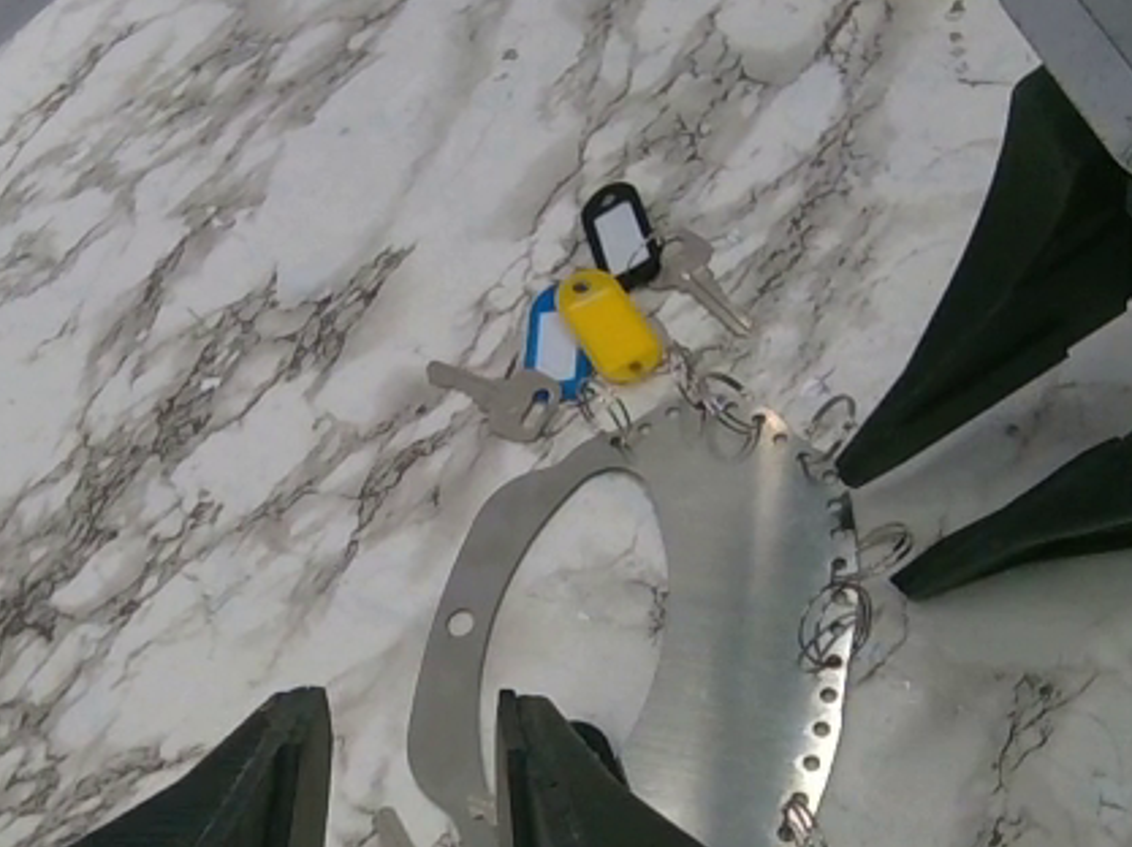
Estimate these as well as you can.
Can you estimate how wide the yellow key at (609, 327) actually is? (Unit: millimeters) Best guess: 21 mm.
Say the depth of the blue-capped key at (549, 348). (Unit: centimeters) I'd estimate 35.6 cm.
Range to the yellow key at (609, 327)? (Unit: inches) I'd say 13.6 in.
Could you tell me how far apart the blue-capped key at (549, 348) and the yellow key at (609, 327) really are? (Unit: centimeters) The distance is about 2.2 cm.
